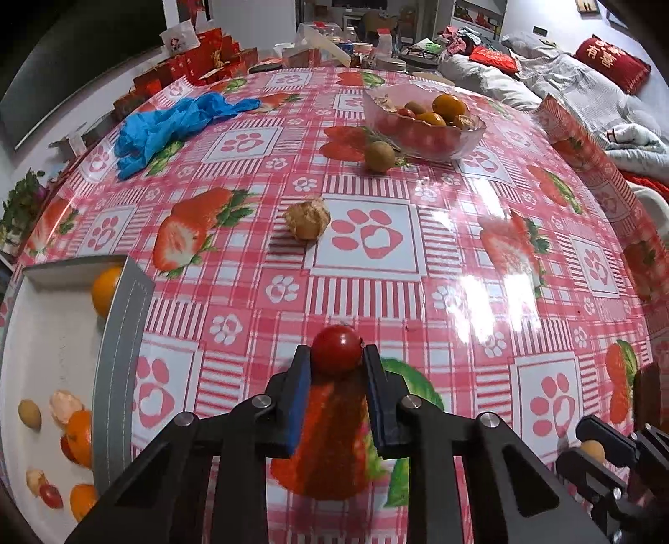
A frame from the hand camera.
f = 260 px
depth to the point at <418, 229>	173 millimeters
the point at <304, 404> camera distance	94 millimeters
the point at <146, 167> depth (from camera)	224 millimeters
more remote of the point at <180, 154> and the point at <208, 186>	The point at <180, 154>
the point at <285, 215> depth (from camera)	151 millimeters
